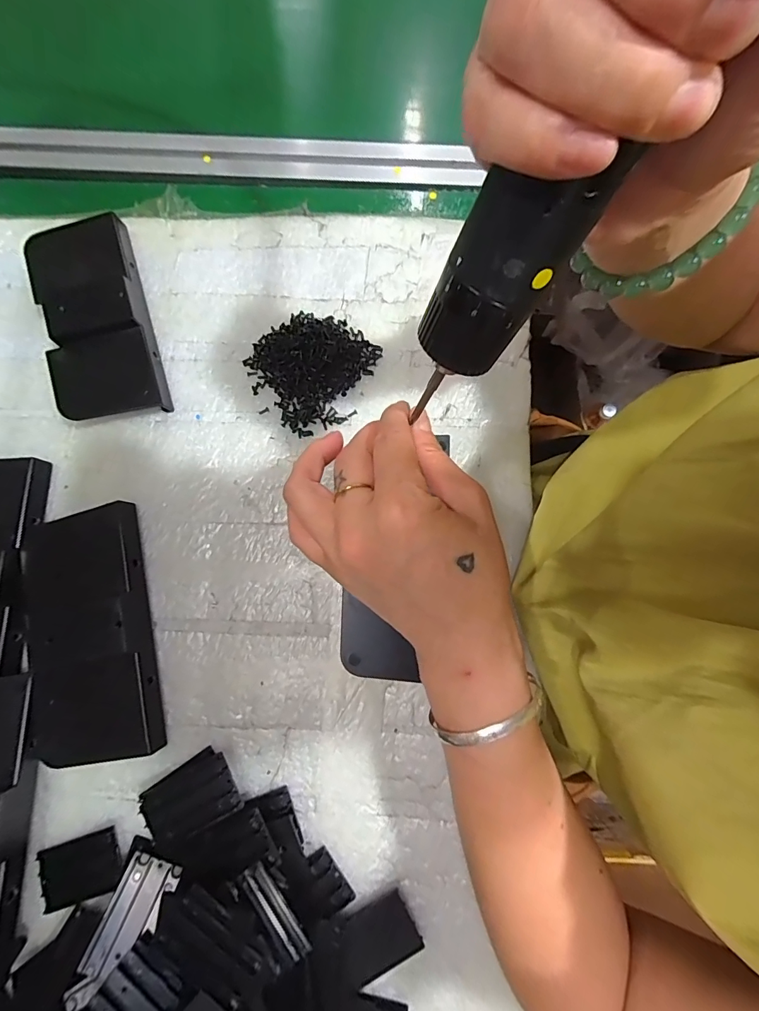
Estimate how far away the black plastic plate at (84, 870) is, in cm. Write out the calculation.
Edge pixels: (40, 884), (122, 857)
True span ≈ 5.5 cm
Apparent span = sqrt((122 - 40)^2 + (884 - 857)^2) = 86 px
Focal length ≈ 420 px
Depth = focal length * true span / apparent span = 420 * 5.5 / 86 = 26.9 cm
